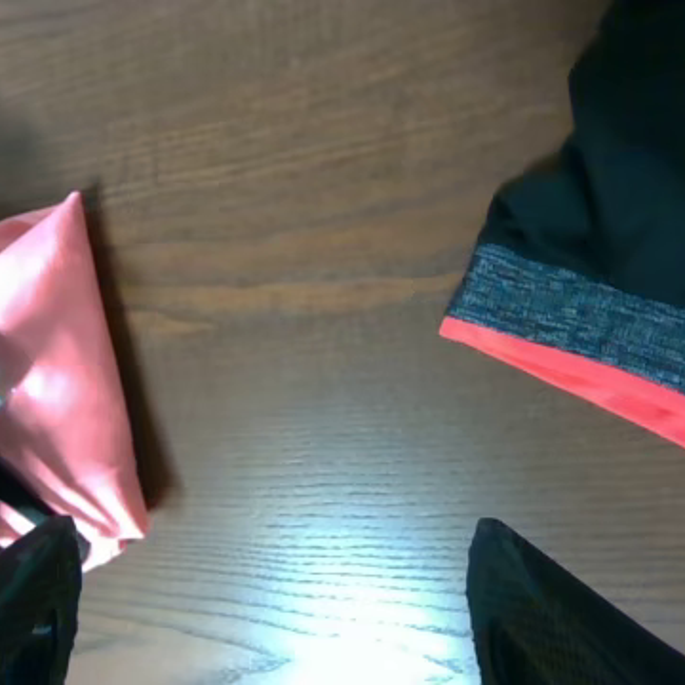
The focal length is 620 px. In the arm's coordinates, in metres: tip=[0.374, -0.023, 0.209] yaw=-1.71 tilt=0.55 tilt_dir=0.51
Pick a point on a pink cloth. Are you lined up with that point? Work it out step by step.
Pink cloth: at (2, 288)
Spot straight below the gripper: (433, 412)
Error right in the picture ≈ -0.227 m
Error up in the picture ≈ 0.062 m
Picture right, in the arm's axes = (cos(yaw), sin(yaw)) = (cos(-1.71), sin(-1.71)) = (-0.139, -0.990)
Picture up, in the arm's axes = (-sin(yaw), cos(yaw)) = (0.990, -0.139)
Move = error right × picture right + error up × picture up = -0.227 × (-0.139, -0.990) + 0.062 × (0.990, -0.139) = (0.093, 0.216) m
Target = tip + move = (0.374, -0.023) + (0.093, 0.216) = (0.467, 0.193) m
Distance to move = √(0.093² + 0.216²) = 0.235 m
Lined up (within 0.02 m)? 0.235 ≥ 0.02, so no
